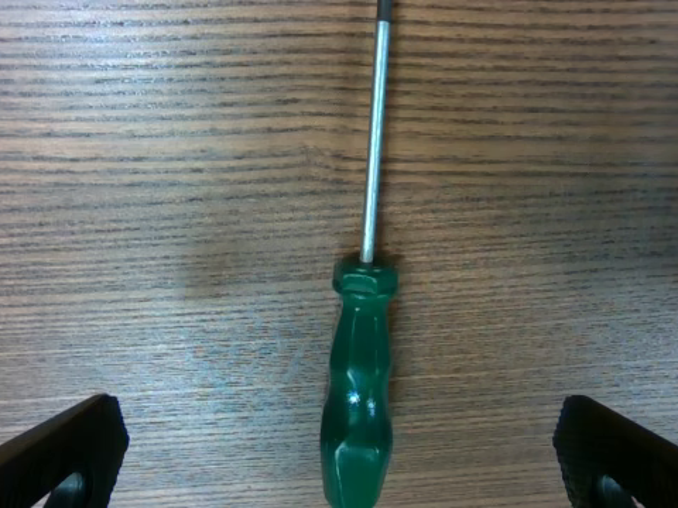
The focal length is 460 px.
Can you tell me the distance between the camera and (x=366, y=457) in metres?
0.12

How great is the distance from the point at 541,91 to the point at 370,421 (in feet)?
0.29

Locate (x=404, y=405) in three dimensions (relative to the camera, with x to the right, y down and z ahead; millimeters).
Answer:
(19, 44, 132)

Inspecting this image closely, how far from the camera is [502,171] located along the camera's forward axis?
4.34 inches

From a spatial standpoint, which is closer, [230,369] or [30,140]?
[30,140]

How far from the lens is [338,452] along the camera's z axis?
0.12 metres

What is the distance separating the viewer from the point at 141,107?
10.5 centimetres

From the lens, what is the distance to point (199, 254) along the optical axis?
117 millimetres

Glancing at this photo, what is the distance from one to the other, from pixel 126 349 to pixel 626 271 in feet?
0.45

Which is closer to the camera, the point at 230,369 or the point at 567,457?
the point at 567,457

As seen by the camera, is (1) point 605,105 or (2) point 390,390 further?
(2) point 390,390

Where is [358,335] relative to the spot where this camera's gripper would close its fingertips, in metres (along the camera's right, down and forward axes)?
(0.004, -0.015, 0.014)

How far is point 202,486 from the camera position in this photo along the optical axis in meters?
0.14

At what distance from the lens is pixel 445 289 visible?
12.1cm

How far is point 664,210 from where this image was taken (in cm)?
11.4

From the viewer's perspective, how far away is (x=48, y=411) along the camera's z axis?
0.13 meters

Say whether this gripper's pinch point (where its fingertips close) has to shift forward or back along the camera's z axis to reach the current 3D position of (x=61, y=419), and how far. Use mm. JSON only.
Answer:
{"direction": "back", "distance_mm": 17}

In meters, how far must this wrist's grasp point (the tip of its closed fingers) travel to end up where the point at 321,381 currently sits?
0.04

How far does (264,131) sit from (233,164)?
0.035ft

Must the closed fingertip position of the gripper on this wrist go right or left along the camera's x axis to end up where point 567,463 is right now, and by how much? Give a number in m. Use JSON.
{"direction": "right", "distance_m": 0.046}

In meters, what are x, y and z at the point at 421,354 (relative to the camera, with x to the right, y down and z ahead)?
(0.023, 0.028, 0.127)

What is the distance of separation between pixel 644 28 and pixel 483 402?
0.10m

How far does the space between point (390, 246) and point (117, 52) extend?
7.7 cm

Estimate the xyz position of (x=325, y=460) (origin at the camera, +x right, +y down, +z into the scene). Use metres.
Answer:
(-0.003, 0.054, 0.120)

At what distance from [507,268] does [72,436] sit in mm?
102
